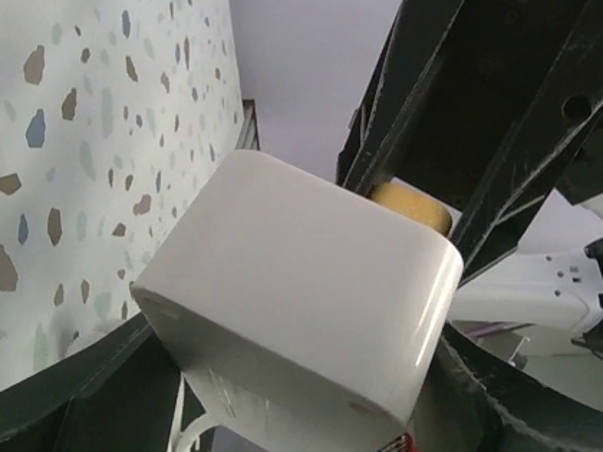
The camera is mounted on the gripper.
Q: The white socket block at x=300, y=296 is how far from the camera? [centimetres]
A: 8.7 cm.
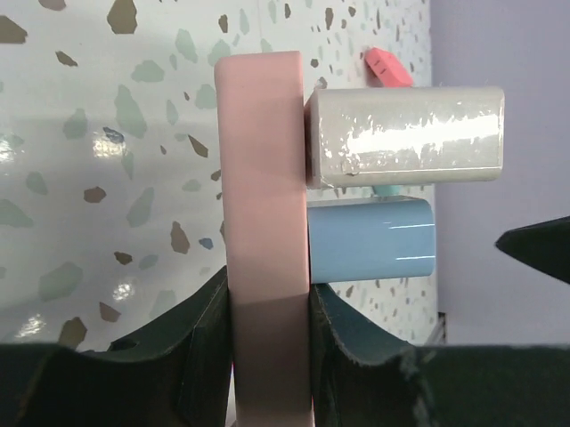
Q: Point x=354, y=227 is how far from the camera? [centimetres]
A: 11.4 cm.
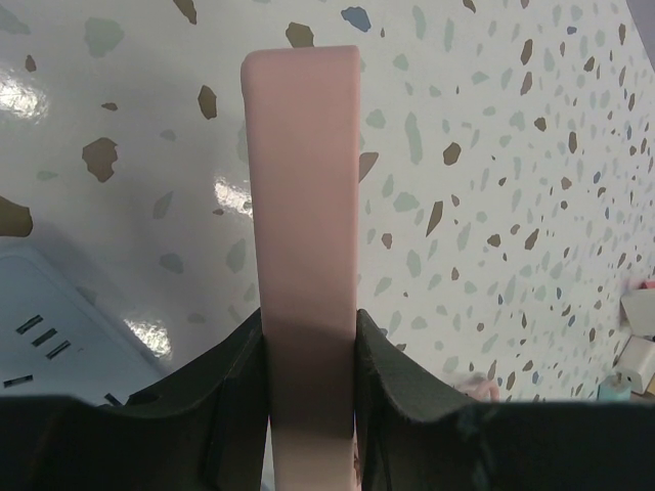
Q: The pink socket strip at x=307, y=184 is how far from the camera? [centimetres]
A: 9.7 cm.
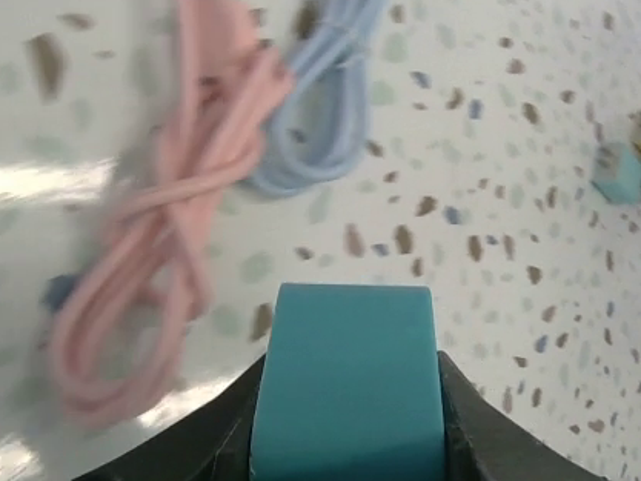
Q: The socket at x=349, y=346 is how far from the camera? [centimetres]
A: 10.8 cm.
